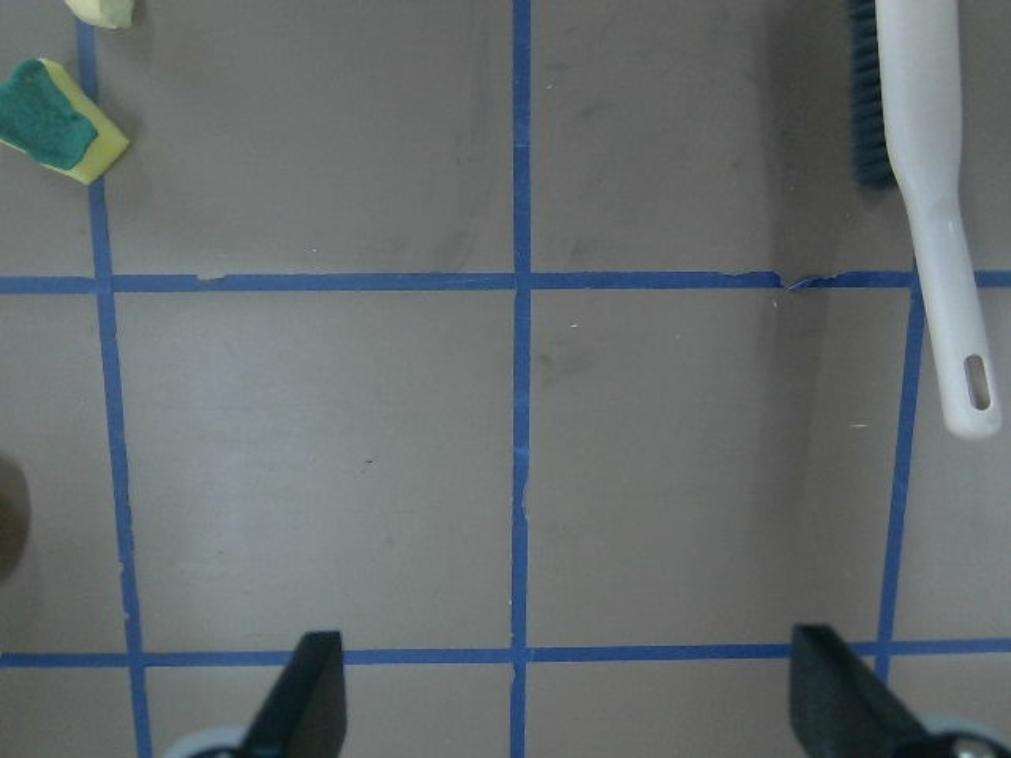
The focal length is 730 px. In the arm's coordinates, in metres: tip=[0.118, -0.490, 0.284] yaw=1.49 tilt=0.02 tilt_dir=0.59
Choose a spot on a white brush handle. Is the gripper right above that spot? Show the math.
White brush handle: at (918, 30)
Going straight down, the gripper lands at: (524, 422)
Offset right in the image ≈ 0.197 m
Offset up in the image ≈ 0.207 m
Image right, in the arm's axes = (cos(yaw), sin(yaw)) = (cos(1.49), sin(1.49)) = (0.081, 0.997)
Image up, in the arm's axes = (-sin(yaw), cos(yaw)) = (-0.997, 0.081)
Move = offset right × image right + offset up × image up = 0.197 × (0.081, 0.997) + 0.207 × (-0.997, 0.081) = (-0.190, 0.213) m
Goal = tip + move = (0.118, -0.490) + (-0.190, 0.213) = (-0.072, -0.277) m
Distance to move = √((-0.190)² + 0.213²) = 0.285 m
Lined up (within 0.02 m)? 0.285 ≥ 0.02, so no
